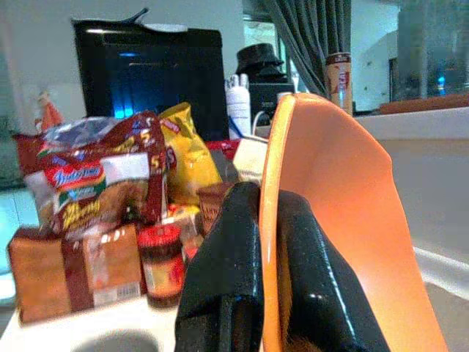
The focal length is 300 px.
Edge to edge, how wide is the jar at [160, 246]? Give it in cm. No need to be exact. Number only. 6
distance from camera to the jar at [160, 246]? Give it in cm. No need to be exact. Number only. 42
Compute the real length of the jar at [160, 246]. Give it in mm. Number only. 116
